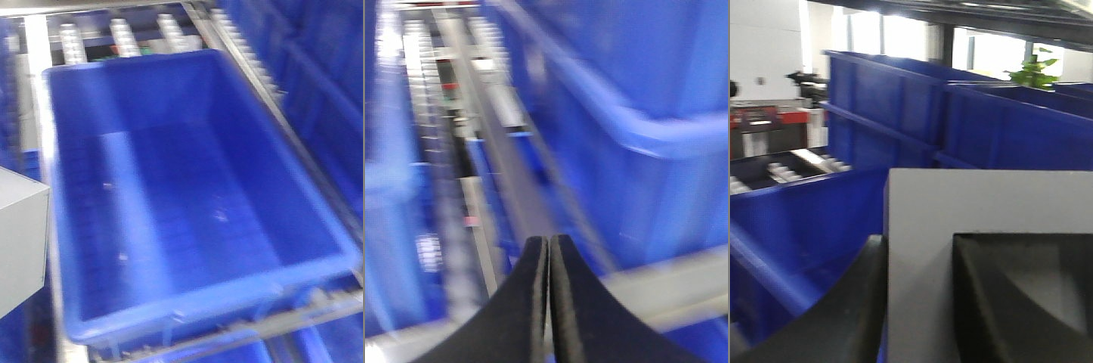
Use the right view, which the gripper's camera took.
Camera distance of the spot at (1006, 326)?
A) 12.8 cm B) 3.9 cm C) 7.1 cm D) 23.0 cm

C

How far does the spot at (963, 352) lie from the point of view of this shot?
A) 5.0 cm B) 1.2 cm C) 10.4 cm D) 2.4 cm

C

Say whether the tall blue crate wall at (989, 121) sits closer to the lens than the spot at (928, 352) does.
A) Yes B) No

B

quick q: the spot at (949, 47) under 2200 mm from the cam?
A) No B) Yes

B

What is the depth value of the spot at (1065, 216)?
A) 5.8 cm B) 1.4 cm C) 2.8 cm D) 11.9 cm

D

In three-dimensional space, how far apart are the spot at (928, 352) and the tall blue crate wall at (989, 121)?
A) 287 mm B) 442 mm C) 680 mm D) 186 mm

C

